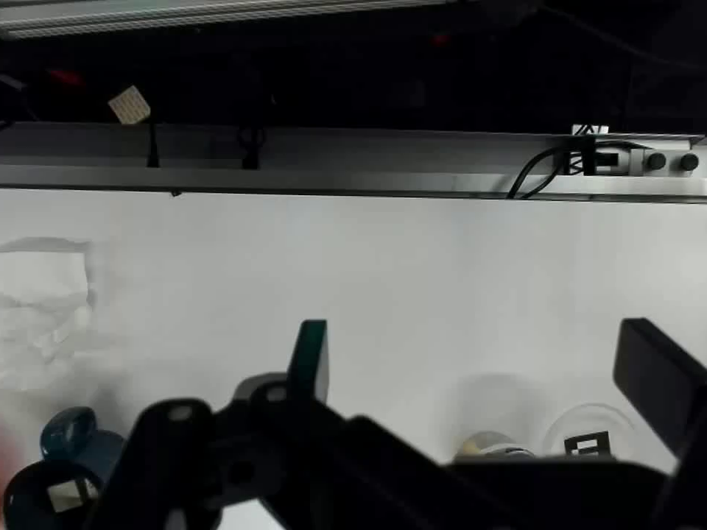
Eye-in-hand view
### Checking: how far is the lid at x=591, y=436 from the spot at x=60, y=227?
Roughly 65.1 cm

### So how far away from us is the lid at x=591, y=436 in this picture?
Roughly 63.1 cm

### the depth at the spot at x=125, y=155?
Roughly 71.7 cm

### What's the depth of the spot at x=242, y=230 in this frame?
Roughly 60.6 cm

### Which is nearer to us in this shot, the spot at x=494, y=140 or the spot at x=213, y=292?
The spot at x=213, y=292

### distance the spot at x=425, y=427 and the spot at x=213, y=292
Roughly 28.9 cm

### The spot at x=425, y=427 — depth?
Roughly 62.9 cm

